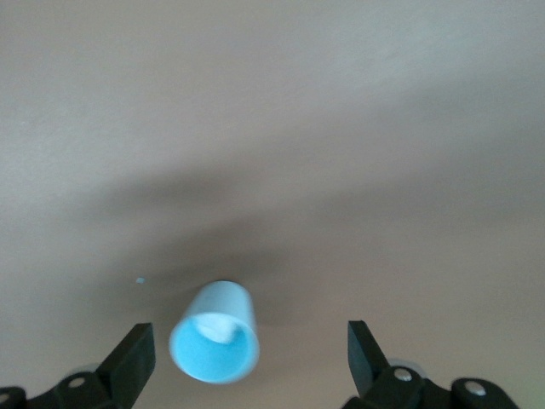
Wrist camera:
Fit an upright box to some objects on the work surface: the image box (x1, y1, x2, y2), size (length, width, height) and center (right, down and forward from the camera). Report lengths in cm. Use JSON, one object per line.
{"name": "light blue cup", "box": [169, 281, 259, 383], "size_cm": [7.6, 7.0, 9.1], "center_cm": [-5.2, 12.1, 33.9]}

